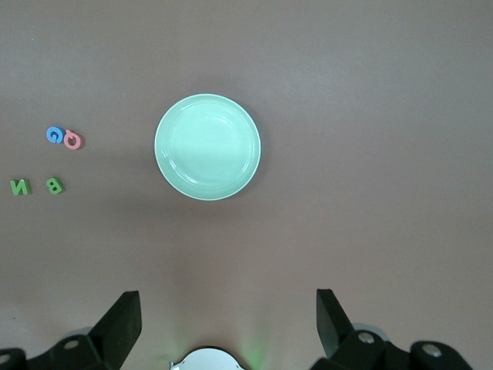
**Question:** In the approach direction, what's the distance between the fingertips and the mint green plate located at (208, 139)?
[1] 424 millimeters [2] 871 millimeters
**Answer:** [1]

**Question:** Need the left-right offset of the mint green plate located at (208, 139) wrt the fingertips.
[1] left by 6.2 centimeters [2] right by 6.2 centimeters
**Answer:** [1]

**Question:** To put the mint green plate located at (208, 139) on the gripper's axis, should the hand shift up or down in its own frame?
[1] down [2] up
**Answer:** [2]

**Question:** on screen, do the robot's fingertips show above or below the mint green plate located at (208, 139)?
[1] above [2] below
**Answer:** [2]

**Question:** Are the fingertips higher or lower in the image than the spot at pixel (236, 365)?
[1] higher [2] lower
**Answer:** [1]

